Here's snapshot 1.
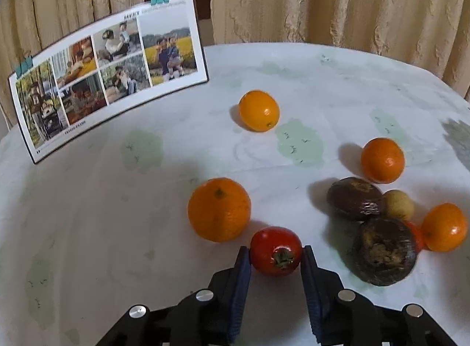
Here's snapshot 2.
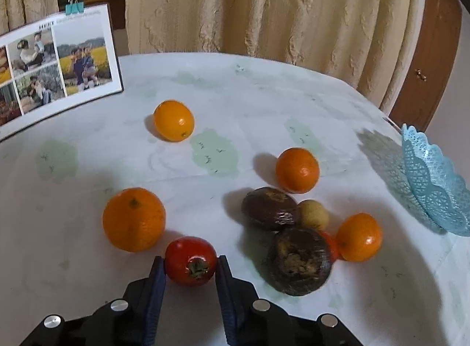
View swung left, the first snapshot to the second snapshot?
no
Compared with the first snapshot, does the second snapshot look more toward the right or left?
right
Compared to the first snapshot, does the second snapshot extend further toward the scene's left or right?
right
